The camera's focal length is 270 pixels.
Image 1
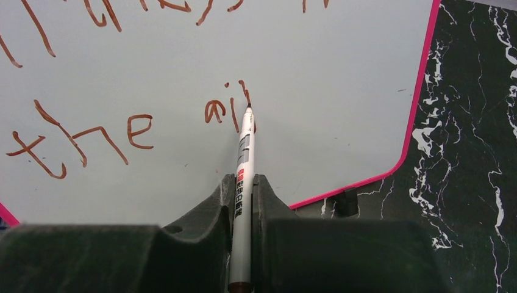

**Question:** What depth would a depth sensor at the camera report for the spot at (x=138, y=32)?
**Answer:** About 6.1 in from the camera.

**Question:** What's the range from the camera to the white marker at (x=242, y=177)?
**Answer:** The white marker at (x=242, y=177) sits about 5.5 in away.

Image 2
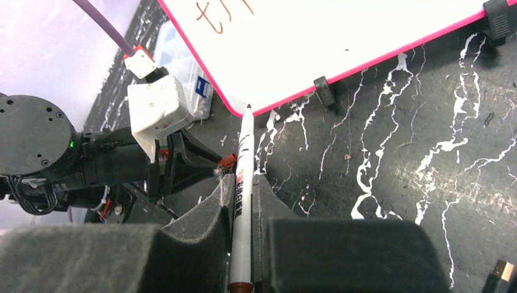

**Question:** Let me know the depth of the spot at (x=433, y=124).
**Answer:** Around 9.6 in.

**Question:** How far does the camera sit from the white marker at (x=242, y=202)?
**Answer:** 4.6 in or so.

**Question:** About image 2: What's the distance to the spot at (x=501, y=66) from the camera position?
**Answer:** That's 8.9 in.

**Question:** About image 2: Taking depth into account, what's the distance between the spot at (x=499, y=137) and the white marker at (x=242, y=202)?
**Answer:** I get 9.0 in.

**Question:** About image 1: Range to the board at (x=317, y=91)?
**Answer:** 8.2 in, roughly.

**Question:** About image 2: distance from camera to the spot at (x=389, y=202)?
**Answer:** Close to 9.7 in.

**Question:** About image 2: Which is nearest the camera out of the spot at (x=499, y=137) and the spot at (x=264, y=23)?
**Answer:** That's the spot at (x=499, y=137).

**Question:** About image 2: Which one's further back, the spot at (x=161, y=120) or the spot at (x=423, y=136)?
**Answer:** The spot at (x=423, y=136) is deeper.

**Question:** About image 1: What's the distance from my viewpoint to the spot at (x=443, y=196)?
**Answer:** Roughly 11.9 in from the viewpoint.

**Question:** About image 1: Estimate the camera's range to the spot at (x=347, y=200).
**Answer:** It's 10.4 in away.

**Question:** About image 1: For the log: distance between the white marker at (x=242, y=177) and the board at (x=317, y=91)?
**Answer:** Roughly 4.1 in.

